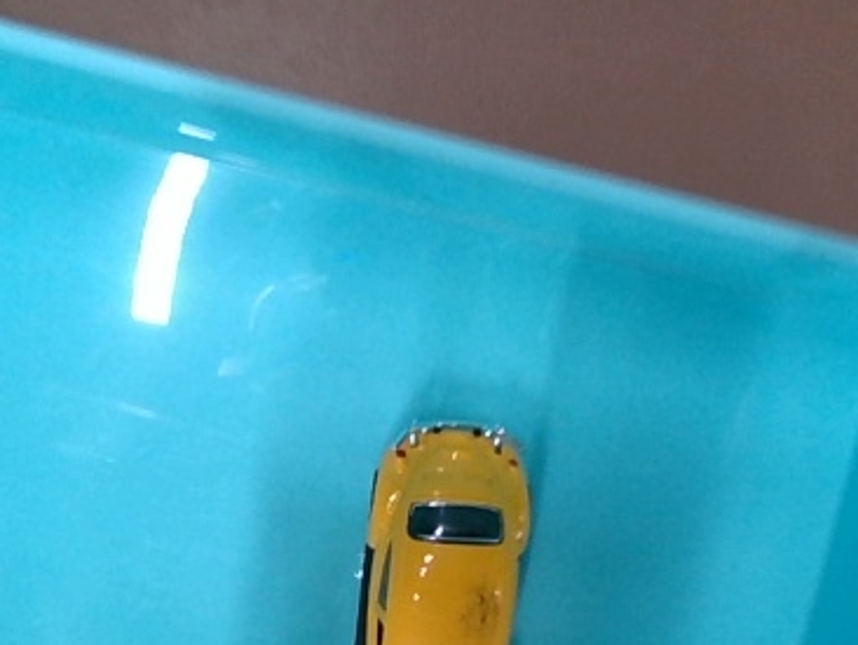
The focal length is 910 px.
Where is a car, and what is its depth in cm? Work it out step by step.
Position in the image: (441, 606)
Opposite edges: (361, 593), (515, 612)
Size in pixels = √((515 - 361)² + (612 - 593)²) = 155 px
True size ≈ 4.1 cm
Depth = focal length · true size / size in pixels = 910 · 4.1 / 155 = 24.1 cm
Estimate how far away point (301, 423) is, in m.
0.257
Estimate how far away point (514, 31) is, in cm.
25.5
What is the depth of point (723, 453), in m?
0.280
